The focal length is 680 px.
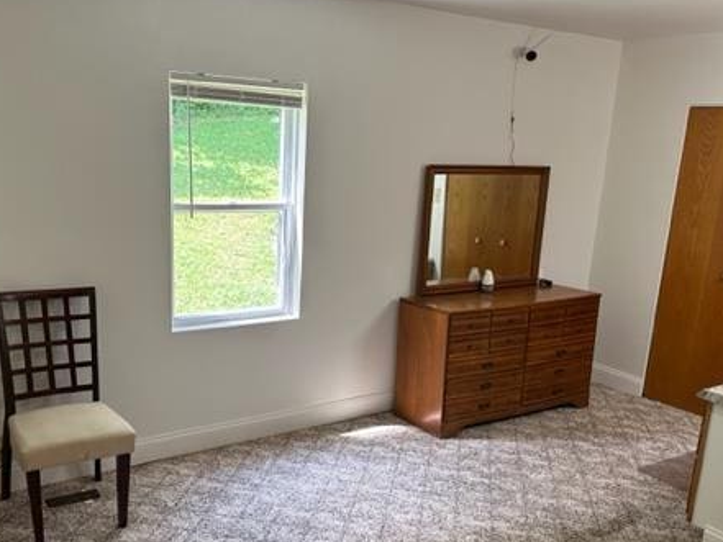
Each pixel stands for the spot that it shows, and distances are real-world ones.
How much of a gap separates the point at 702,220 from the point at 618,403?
129 centimetres

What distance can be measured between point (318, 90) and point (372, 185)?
2.00 feet

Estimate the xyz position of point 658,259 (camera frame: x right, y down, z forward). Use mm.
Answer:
(1969, -68, 4670)

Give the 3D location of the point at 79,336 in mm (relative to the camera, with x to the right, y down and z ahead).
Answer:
(-1315, 305, 3067)

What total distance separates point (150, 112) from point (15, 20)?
2.08 ft

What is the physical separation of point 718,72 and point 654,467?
2.41 m

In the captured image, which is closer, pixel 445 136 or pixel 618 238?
pixel 445 136

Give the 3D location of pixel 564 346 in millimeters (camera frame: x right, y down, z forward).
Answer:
(1273, 480, 4330)

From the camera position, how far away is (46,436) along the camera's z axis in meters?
2.52

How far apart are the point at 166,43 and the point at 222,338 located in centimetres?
144

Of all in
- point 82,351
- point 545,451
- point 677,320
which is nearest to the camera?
point 82,351

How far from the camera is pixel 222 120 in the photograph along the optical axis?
132 inches

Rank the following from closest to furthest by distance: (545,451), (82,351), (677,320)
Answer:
(82,351)
(545,451)
(677,320)

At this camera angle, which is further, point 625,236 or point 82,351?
point 625,236

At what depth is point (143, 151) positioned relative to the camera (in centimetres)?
309

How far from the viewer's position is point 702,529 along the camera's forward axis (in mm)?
2946

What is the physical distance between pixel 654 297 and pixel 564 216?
803mm

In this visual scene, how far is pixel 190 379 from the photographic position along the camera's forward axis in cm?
341

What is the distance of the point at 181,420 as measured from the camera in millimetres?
3417

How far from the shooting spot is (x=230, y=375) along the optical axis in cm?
354

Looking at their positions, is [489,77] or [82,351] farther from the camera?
[489,77]

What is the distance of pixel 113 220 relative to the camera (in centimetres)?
306

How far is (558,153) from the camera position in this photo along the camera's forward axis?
4.69m
